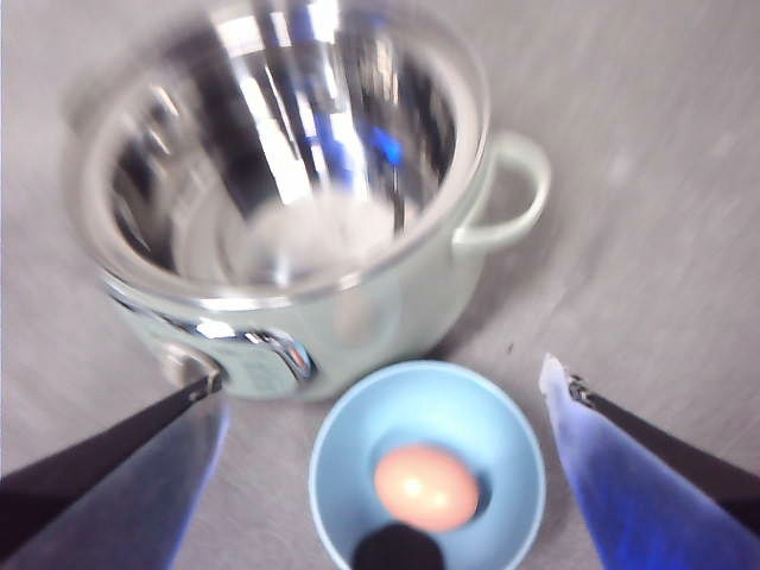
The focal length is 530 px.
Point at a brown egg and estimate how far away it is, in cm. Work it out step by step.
Pixel: (425, 487)
Edges: (375, 470), (477, 504)
Size in pixels = √((477 - 375)² + (504 - 470)²) = 108 px
Physical size ≈ 5.9 cm
Distance = focal length · physical size / size in pixels = 530 · 5.9 / 108 = 29.0 cm
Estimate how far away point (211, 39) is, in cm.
34.9
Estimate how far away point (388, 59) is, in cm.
35.0
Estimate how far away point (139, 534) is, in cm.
6.1
